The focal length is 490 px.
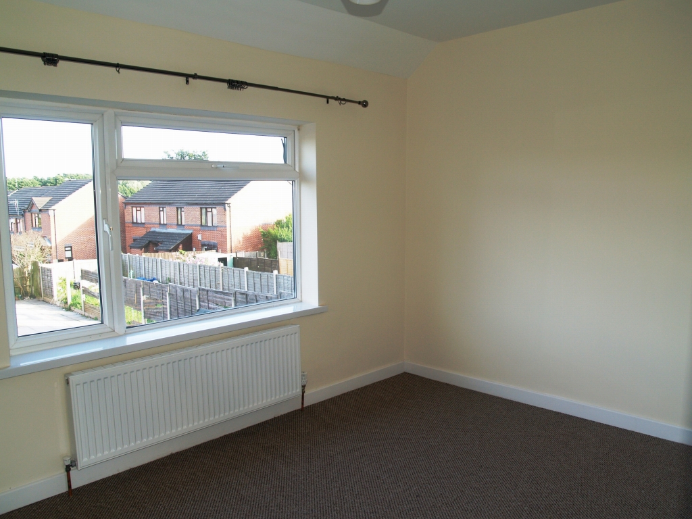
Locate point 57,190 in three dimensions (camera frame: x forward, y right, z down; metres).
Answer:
(2.60, -1.54, -0.37)

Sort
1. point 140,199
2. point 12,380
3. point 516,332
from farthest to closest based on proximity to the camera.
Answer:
point 516,332 > point 140,199 > point 12,380

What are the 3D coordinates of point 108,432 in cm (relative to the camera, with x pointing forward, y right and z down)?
(257, -125, 91)

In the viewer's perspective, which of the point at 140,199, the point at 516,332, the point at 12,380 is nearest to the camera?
the point at 12,380

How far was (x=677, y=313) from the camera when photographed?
2.97 meters

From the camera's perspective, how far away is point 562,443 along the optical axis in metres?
3.01

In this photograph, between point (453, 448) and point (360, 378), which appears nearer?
point (453, 448)

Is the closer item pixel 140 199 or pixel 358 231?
pixel 140 199

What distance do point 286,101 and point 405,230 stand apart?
1.51 metres

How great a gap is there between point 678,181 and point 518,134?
40.9 inches

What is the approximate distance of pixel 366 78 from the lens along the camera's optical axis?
12.3 ft

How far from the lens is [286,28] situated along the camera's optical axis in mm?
3021

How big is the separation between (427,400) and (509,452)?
0.84 metres

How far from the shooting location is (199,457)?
288 cm

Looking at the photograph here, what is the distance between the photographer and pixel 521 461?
282cm

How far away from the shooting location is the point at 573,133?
3262 millimetres

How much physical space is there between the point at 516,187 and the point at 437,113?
0.89 metres

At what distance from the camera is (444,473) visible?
8.94 feet

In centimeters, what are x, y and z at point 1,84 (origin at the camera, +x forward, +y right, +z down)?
(224, -158, -80)

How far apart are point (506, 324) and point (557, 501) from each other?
4.67 feet

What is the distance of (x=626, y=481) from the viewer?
8.59ft

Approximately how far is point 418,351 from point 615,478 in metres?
1.82
